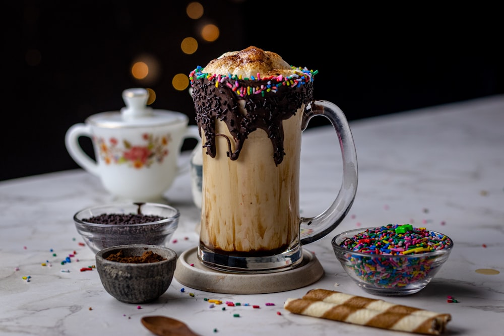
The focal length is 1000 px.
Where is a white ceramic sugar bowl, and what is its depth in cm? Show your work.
Position in the image: (133, 147)
Edges: (66, 145), (200, 146)
Size in the image = sqrt((200 - 66)**2 + (146 - 145)**2) = 134 px
True size ~ 13.4 cm
Distance = focal length * true size / size in the image = 1000 * 13.4 / 134 = 100.0 cm
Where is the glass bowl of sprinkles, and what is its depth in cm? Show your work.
Position in the image: (391, 257)
Edges: (336, 256), (447, 257)
Size in the image = sqrt((447 - 336)**2 + (257 - 256)**2) = 111 px
True size ~ 8.0 cm
Distance = focal length * true size / size in the image = 1000 * 8.0 / 111 = 72.1 cm
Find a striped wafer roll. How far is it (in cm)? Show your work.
Position in the image: (371, 304)
Edges: (307, 292), (451, 318)
Size in the image = sqrt((451 - 307)**2 + (318 - 292)**2) = 146 px
True size ~ 10.1 cm
Distance = focal length * true size / size in the image = 1000 * 10.1 / 146 = 69.2 cm
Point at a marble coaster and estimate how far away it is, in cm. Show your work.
Position in the image: (243, 280)
Edges: (175, 275), (321, 277)
Size in the image = sqrt((321 - 175)**2 + (277 - 275)**2) = 146 px
True size ~ 11.0 cm
Distance = focal length * true size / size in the image = 1000 * 11.0 / 146 = 75.3 cm
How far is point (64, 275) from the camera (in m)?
0.80
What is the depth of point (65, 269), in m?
0.81
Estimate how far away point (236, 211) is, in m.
0.75
